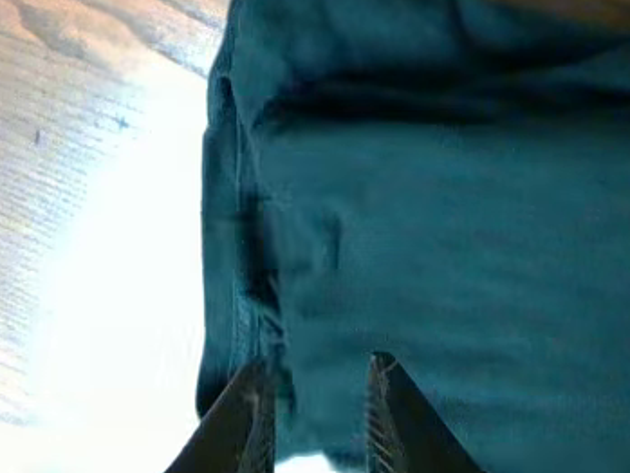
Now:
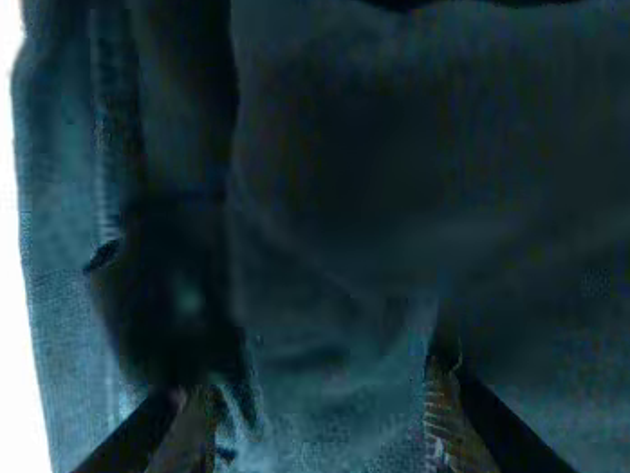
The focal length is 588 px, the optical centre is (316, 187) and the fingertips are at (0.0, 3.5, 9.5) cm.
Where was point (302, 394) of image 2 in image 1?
[295, 292]
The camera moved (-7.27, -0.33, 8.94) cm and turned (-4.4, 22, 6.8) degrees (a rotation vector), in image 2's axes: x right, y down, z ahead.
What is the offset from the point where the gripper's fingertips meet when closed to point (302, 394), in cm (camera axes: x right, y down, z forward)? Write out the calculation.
In image 1: (295, 292)
Lens distortion: small
Corrected for the turn = (295, 292) rotated by (4.4, -22, -6.8) degrees = (67, 269)
Disparity in x = 67 - 302 = -235 px
Pixels from centre = 67 - 316 = -249 px
Depth = (focal length × move right - pixels from centre × move ahead) / disparity = (588 × (-7.27) - (-249) × 8.94) / (-235) = (-4274.76 - (-2226.06)) / (-235) = -2048.7 / (-235) = 8.7 cm
Right of the camera = (x - centre x) × depth / focal length = (302 - 316) × 8.7 / 588 = -0.2 cm
Down from the camera = (y - centre y) × depth / focal length = (394 - 187) × 8.7 / 588 = 3.1 cm
Offset = (right, down, depth) - fingertips = (-0.2, 3.1, 8.7) - (0.0, 3.5, 9.5) = (-0.2, -0.4, -0.8) cm
Between the fingers? yes
